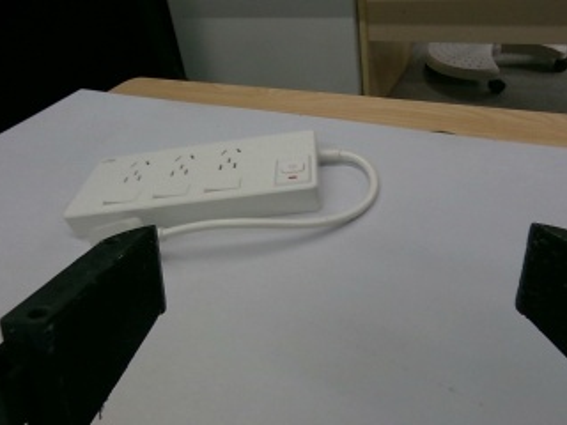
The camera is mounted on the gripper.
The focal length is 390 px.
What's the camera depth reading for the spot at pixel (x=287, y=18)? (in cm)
approx. 146.7 centimeters
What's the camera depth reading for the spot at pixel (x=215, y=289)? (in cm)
approx. 26.6 centimeters
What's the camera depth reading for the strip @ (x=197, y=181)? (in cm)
approx. 32.5 centimeters
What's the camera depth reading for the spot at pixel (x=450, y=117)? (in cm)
approx. 41.0 centimeters
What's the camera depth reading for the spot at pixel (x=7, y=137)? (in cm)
approx. 54.0 centimeters
